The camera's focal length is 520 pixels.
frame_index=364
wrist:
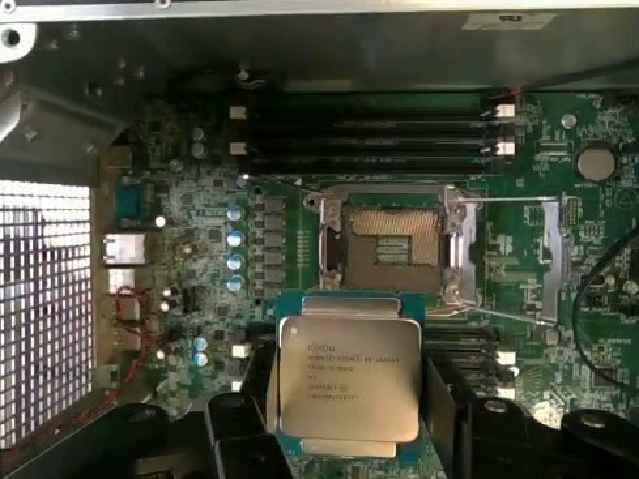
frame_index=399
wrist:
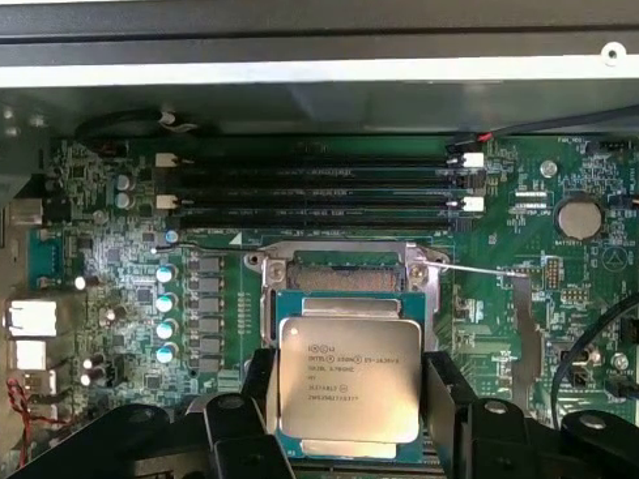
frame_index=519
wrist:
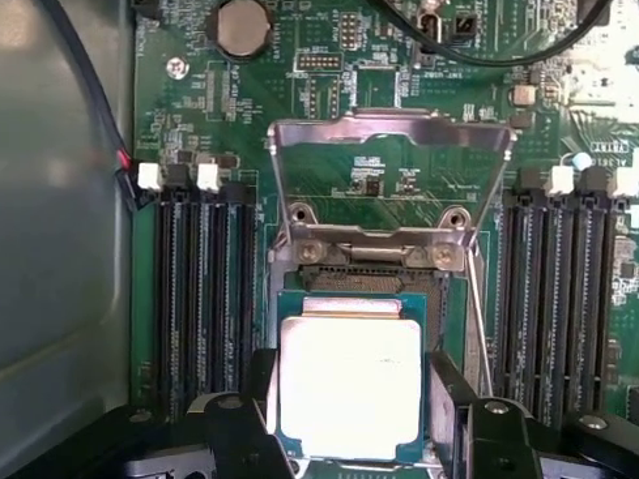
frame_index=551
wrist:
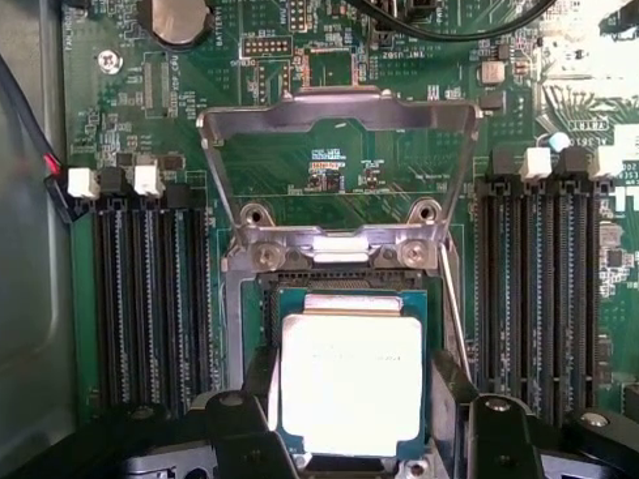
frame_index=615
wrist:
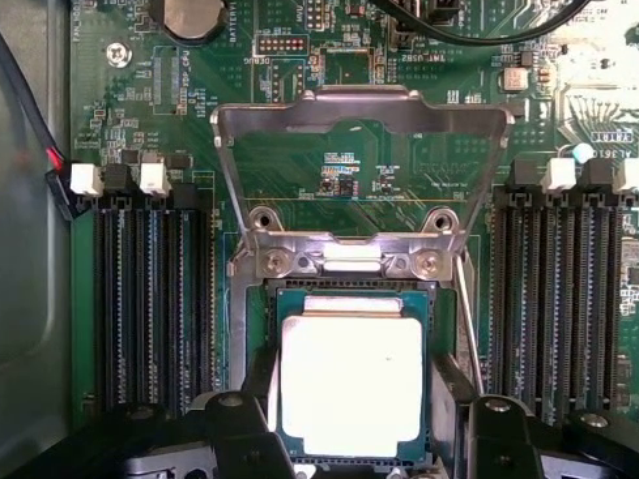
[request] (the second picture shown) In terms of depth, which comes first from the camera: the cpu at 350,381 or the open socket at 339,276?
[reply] The cpu.
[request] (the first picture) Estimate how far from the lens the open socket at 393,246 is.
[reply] 0.296 m.
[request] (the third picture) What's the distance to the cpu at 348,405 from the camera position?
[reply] 0.144 m.
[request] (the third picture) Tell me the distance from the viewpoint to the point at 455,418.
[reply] 0.115 m.
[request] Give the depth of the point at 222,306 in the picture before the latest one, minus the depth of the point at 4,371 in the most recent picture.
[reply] 0.031 m.
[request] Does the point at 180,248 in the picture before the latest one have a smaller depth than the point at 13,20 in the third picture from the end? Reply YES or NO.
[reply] NO.
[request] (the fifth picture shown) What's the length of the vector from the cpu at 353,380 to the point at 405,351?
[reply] 0.018 m.
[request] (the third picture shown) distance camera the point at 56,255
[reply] 0.148 m.
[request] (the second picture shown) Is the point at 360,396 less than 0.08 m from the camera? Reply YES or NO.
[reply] NO.
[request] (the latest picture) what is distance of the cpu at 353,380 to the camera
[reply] 0.153 m.
